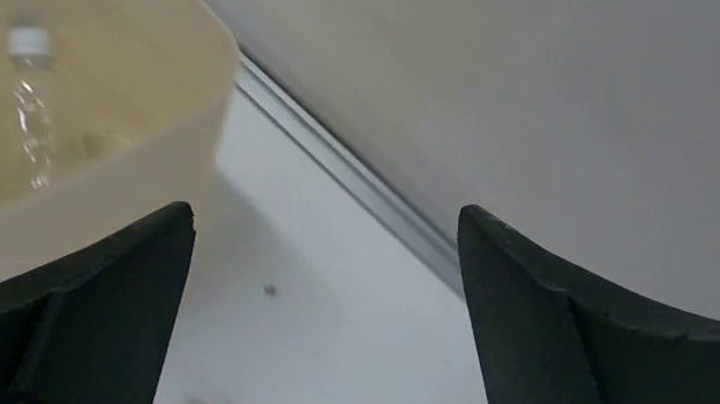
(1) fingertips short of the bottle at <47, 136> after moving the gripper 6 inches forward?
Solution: yes
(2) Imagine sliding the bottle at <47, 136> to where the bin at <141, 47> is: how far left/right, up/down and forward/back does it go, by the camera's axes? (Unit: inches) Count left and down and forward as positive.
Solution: -3.8, -2.8, -1.4
